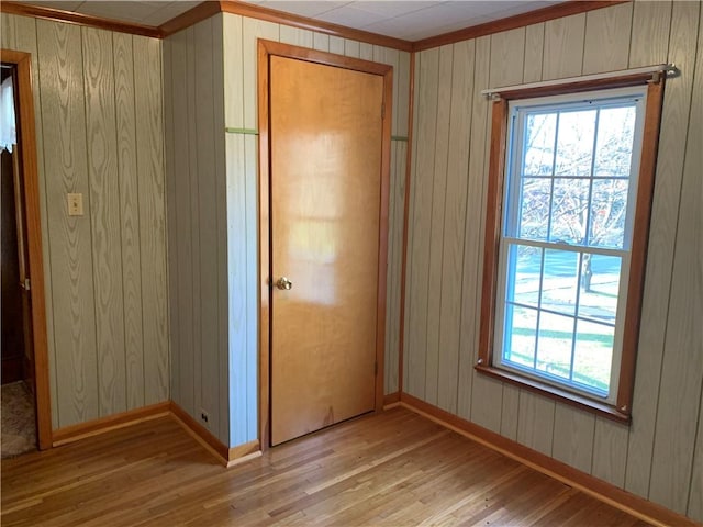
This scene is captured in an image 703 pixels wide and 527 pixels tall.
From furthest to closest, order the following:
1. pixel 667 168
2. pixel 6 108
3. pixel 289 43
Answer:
1. pixel 6 108
2. pixel 289 43
3. pixel 667 168

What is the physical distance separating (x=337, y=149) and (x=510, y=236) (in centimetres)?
103

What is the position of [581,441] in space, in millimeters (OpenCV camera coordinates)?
(1097, 851, 2627)

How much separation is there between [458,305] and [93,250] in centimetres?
203

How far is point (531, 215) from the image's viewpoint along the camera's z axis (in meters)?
2.80

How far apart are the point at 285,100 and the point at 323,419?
1774 millimetres

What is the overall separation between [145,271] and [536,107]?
2.29 metres

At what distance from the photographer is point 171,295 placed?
3234mm

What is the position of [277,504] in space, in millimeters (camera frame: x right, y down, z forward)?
(-334, 1085, 2480)

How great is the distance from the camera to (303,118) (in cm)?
283

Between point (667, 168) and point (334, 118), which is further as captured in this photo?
point (334, 118)

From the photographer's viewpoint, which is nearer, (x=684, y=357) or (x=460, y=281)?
(x=684, y=357)

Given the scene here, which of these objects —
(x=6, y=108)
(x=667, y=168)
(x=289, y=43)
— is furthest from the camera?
(x=6, y=108)

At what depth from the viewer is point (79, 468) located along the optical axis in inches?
108

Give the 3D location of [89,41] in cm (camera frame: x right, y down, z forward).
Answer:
(-135, -115, 284)

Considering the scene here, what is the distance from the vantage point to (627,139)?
237cm

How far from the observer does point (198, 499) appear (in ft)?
8.23

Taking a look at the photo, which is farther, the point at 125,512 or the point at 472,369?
the point at 472,369

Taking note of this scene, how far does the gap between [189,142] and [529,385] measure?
7.05ft

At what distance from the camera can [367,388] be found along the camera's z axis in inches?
133

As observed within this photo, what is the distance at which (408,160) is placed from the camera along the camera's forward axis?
3.32 m

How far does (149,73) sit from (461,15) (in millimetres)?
1689

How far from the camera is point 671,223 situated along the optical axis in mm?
2230
